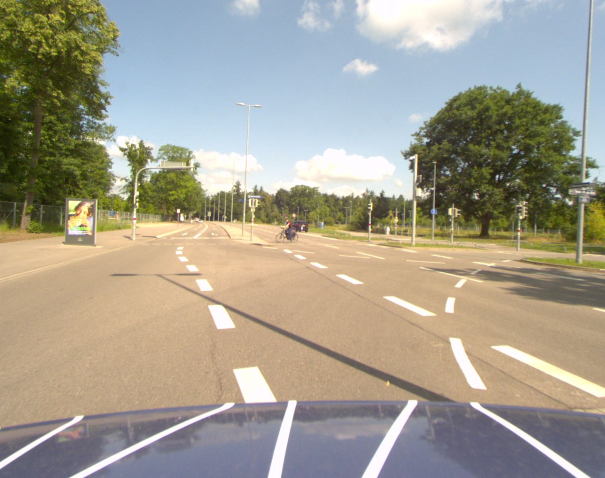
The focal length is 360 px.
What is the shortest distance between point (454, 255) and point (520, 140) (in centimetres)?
2968

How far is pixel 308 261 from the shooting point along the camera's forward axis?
14796 millimetres

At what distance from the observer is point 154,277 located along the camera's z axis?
10.1 meters

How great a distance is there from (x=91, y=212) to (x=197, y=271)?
9842 mm

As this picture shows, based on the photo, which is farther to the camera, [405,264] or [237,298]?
[405,264]

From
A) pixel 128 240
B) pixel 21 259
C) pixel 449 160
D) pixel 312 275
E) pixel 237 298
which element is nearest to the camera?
pixel 237 298

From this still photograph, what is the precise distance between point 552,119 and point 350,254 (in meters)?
35.8

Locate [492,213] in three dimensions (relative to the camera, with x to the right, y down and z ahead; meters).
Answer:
(25.42, -3.51, 48.25)

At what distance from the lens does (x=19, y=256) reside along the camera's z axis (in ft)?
44.0

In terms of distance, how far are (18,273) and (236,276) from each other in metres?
6.25

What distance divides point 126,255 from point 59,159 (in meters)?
21.7

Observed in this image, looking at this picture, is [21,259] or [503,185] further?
[503,185]

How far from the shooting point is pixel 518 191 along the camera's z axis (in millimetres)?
45391

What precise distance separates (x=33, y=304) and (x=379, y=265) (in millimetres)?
10919

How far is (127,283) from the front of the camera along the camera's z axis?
9.16 metres

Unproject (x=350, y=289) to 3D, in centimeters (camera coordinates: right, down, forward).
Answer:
(120, 125, 908)

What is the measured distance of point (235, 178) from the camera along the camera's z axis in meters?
62.0

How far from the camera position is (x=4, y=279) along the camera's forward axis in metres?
9.15

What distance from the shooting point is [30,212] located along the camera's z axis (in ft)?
70.3

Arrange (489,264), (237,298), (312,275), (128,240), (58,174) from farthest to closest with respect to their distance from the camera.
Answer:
(58,174) → (128,240) → (489,264) → (312,275) → (237,298)

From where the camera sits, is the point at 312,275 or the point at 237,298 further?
the point at 312,275

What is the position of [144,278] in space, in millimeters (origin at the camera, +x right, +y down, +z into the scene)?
(-4452, 1094, 9910)

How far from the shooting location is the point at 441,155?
44.4 meters
